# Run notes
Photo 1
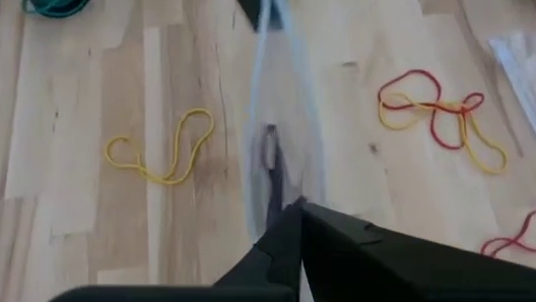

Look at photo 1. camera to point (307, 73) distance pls 344 mm
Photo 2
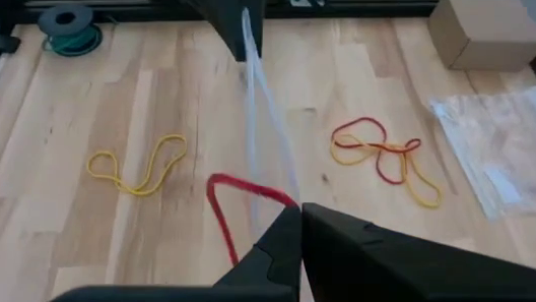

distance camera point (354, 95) 420 mm
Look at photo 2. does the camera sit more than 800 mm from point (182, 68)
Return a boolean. False
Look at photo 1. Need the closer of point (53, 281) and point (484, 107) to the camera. Point (53, 281)
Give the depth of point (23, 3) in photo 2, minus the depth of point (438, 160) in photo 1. 162 mm
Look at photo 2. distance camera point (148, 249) 307 mm
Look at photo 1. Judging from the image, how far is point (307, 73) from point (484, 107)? 182 mm
